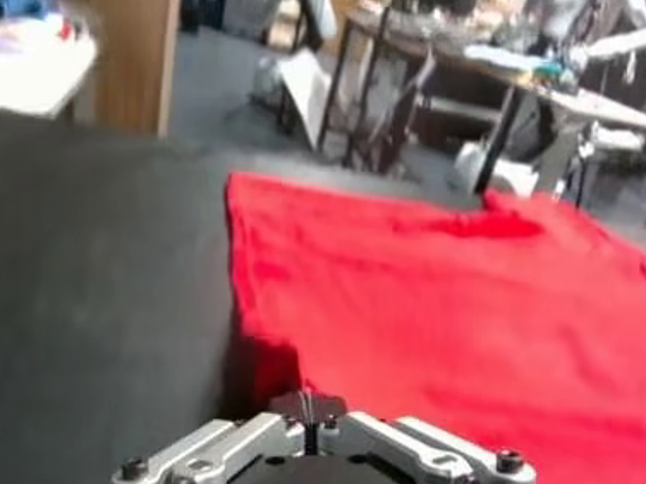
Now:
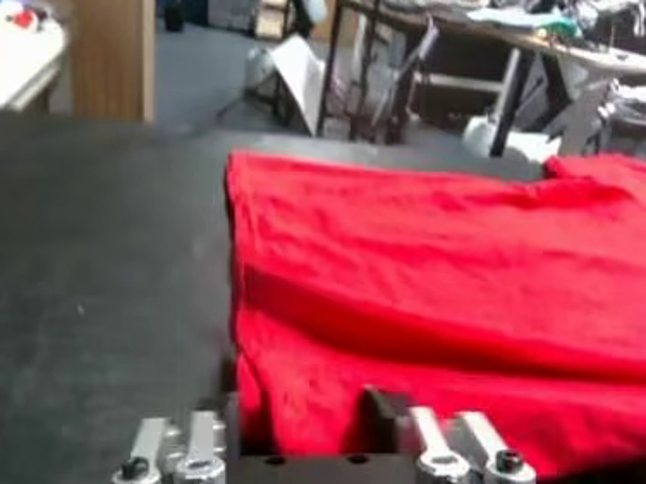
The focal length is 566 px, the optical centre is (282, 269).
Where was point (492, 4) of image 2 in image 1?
[492, 40]
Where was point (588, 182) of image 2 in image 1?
[513, 216]
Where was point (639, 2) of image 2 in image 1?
[630, 51]
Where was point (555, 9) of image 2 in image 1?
[550, 50]
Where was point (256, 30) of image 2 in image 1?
[269, 39]
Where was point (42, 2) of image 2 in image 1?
[78, 16]
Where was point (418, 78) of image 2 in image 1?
[419, 100]
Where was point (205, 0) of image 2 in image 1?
[221, 5]
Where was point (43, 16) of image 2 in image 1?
[79, 29]
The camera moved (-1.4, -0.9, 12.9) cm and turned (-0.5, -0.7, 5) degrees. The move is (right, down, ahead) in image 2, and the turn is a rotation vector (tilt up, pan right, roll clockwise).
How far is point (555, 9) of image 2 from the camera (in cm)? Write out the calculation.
In image 1: (550, 50)
Lens distortion: small
Without the rotation = (550, 50) rotated by (0.5, 0.7, -5) degrees = (539, 20)
Parallax in x = 539 - 555 = -16 px
Pixels from centre = 539 - 282 = 257 px
Depth = (focal length · move right - pixels from centre · move ahead) / parallax = (566 · (-1.4) - 257 · 12.9) / (-16) = (-792.4 - 3315.3) / (-16) = -4107.7 / (-16) = 256.7 cm
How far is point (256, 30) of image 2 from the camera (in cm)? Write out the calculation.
In image 1: (269, 39)
Lens distortion: small
Without the rotation = (269, 39) rotated by (0.5, 0.7, -5) degrees = (256, 35)
Parallax in y = 35 - 30 = 5 px, too small to triangulate
Depth by eye ≈ 563.0 cm
